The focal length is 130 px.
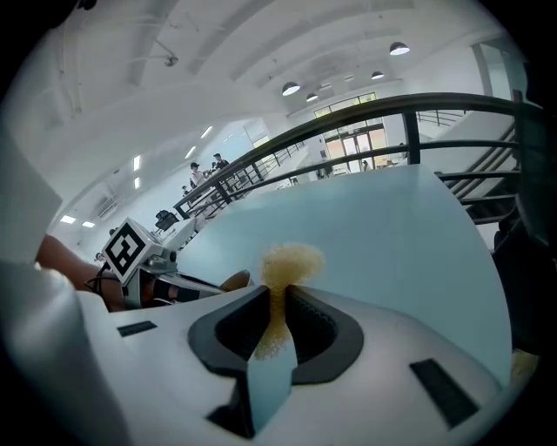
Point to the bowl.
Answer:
(235,281)

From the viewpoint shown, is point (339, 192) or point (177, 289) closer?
point (177, 289)

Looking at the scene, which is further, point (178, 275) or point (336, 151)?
point (336, 151)

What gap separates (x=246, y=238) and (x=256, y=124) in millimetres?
5856

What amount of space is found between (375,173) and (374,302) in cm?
48.5

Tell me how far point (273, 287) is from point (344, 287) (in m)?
0.182

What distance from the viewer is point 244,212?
0.721m

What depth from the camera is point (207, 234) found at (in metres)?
0.738

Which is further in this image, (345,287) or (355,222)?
(355,222)

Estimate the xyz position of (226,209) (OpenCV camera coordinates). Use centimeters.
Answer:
(-37.3, -9.5, 95.4)

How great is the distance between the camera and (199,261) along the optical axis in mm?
533

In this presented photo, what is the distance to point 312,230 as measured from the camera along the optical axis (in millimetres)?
372

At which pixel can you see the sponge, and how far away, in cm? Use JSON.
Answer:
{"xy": [291, 261], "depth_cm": 9.9}

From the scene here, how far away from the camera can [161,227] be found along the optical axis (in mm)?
2178

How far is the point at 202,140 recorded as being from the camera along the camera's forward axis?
14.895 feet

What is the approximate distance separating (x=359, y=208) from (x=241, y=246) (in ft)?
1.368

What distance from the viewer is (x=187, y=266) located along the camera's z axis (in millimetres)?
553

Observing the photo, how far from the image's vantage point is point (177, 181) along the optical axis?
446.8 centimetres

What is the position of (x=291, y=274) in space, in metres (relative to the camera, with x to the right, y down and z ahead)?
(0.012, 0.042, 0.099)
